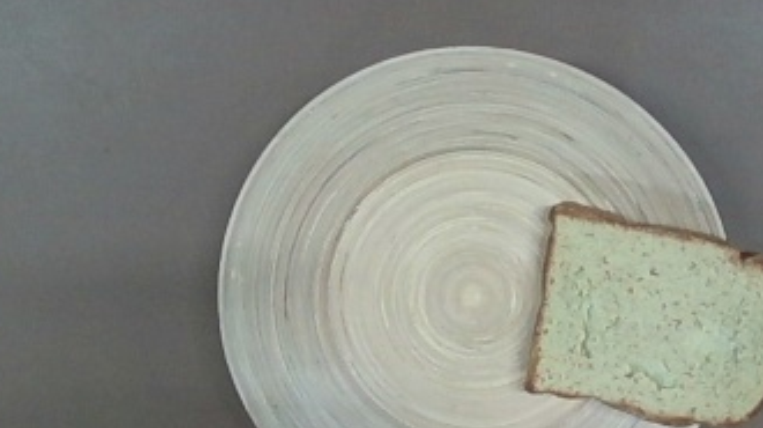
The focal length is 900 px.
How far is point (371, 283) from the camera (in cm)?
55.5
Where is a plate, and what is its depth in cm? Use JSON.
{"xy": [382, 253], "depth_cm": 55.2}
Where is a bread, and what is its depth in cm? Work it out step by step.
Location: (660, 322)
Endpoints: (636, 412), (681, 230)
Size in pixels = √((681 − 636)² + (412 − 230)²) = 187 px
Real size ≈ 10.9 cm
Distance from the camera = focal length × real size ÷ size in pixels = 900 × 10.9 ÷ 187 = 52.5 cm
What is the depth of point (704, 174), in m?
0.548
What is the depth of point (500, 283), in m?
0.554
